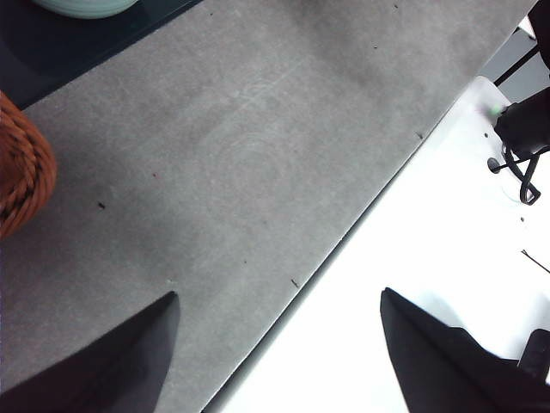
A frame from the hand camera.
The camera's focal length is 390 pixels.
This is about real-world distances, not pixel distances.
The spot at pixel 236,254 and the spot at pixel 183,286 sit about 1.8 in from each other.
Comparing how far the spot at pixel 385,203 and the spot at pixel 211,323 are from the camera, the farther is the spot at pixel 385,203.
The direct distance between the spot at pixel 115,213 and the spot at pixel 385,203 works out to 9.5 in.
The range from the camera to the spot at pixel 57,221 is 10.3 in.
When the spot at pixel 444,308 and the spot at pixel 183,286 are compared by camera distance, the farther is the spot at pixel 444,308.
